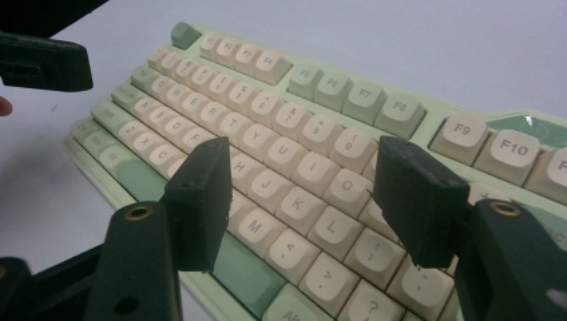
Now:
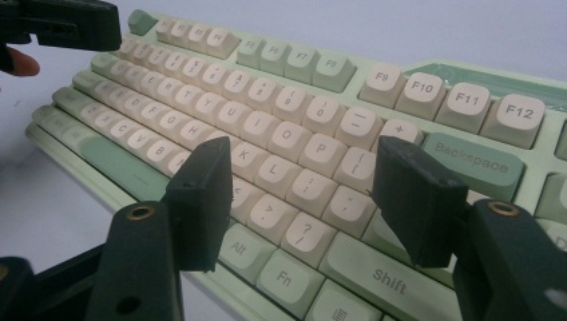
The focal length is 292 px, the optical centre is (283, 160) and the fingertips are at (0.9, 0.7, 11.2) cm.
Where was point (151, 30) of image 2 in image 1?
[195, 44]
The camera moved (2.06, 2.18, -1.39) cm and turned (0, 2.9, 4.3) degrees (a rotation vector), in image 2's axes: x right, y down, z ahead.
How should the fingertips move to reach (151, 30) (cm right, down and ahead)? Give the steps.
Match in image 1: (195, 44)
Lens distortion: small
Without the rotation = (195, 44) rotated by (0, -2.9, -4.3) degrees = (170, 50)
Shift in y = 50 - 30 = 20 px
Pixels from centre = 50 - 160 = -110 px
Depth = (focal length * move down - pixels from centre * move ahead) / shift = (292 * 2.18 - (-110) * (-1.39)) / 20 = (636.56 - 152.9) / 20 = 483.66 / 20 = 24.2 cm
Right of the camera = (x - centre x) * depth / focal length = (151 - 283) * 24.2 / 292 = -10.9 cm
Down from the camera = (y - centre y) * depth / focal length = (30 - 160) * 24.2 / 292 = -10.8 cm
From the fingertips = (right, down, depth) - fingertips = (-10.9, -10.8, 24.2) - (0.9, 0.7, 11.2) = (-11.8, -11.5, 13.0) cm
Would the fingertips close on that exact spot? no
